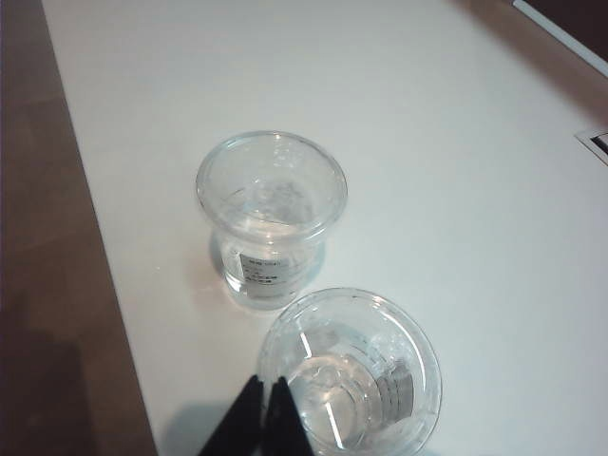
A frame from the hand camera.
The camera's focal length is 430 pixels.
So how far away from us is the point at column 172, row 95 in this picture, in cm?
49.6 cm
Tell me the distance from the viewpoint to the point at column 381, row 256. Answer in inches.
15.6 in
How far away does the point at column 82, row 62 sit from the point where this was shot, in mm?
514 mm
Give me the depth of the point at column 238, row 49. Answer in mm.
565 mm
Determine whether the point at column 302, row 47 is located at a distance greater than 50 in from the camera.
no
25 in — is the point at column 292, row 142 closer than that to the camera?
yes
